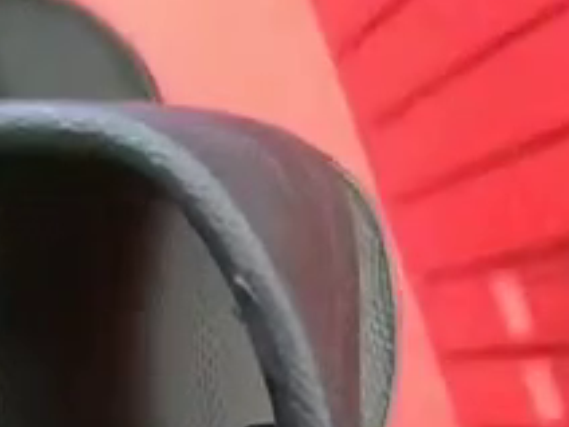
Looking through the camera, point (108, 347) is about 6.3in away.
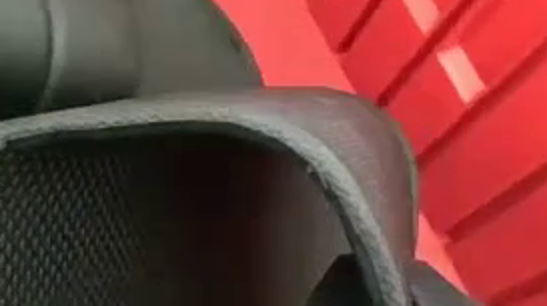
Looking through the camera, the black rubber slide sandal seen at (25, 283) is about 4.9in away.
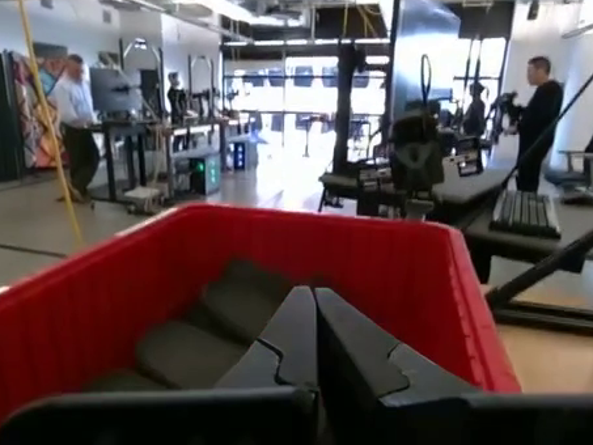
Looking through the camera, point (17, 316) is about 14.9in away.
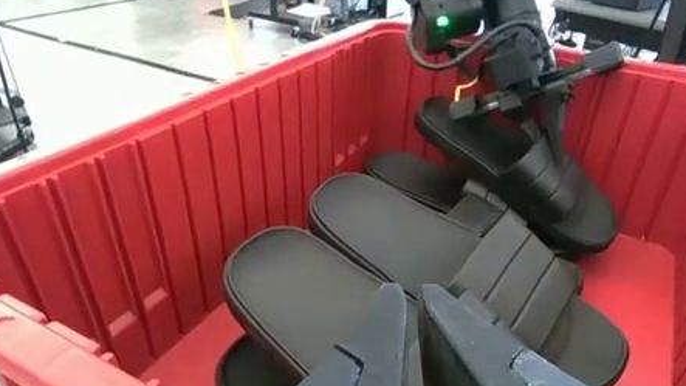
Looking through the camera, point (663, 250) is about 22.3in away.
